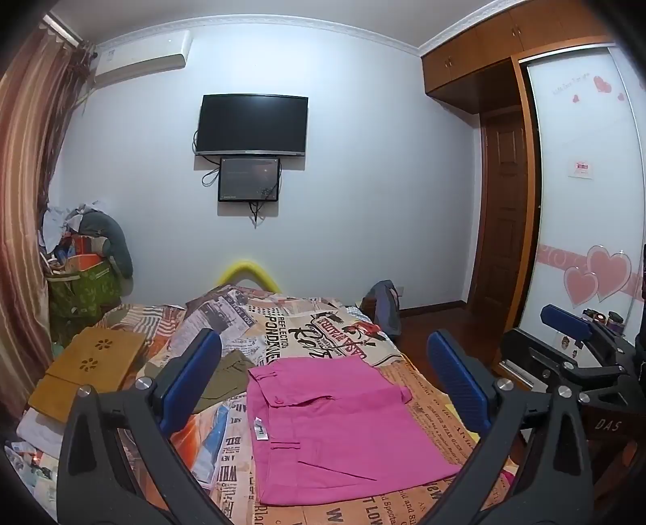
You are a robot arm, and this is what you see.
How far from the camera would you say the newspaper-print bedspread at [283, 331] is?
83.3 centimetres
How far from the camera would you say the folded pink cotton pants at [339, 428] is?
37.6 centimetres
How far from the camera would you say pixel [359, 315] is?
119.8 centimetres
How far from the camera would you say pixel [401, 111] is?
175.0 centimetres
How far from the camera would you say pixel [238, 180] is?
148.2 centimetres
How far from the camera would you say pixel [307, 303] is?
99.1 centimetres
